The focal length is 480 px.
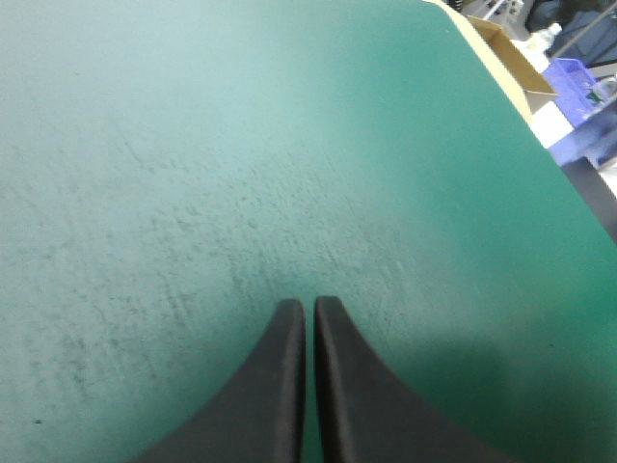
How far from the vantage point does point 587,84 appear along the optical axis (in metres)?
0.789

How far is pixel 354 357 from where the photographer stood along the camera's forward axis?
3.43 inches

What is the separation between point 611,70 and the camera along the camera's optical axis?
3.149 ft

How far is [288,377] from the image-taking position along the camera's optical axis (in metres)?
0.082

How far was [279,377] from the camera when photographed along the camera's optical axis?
81 millimetres

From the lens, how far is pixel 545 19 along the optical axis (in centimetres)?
92.8

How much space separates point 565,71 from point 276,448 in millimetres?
882

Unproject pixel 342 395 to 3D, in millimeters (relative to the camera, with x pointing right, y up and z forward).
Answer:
(6, -29, 75)

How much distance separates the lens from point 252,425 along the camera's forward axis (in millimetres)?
67

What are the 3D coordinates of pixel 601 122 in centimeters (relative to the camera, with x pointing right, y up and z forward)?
(37.7, 10.9, 61.3)

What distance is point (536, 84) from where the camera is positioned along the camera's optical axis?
0.671 meters

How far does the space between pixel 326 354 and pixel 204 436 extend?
0.104 feet

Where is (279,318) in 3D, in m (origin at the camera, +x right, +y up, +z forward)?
(-0.006, -0.024, 0.103)

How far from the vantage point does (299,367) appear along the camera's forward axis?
93 mm

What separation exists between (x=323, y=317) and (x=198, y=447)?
4.6 cm

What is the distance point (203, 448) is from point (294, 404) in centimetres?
2.1
